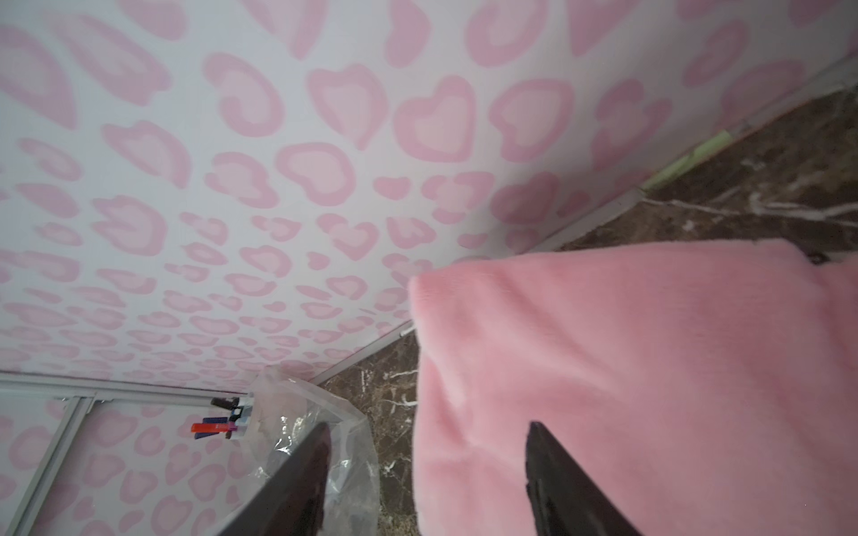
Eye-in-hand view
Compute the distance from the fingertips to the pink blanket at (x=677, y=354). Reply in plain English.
Distance is 125 mm.
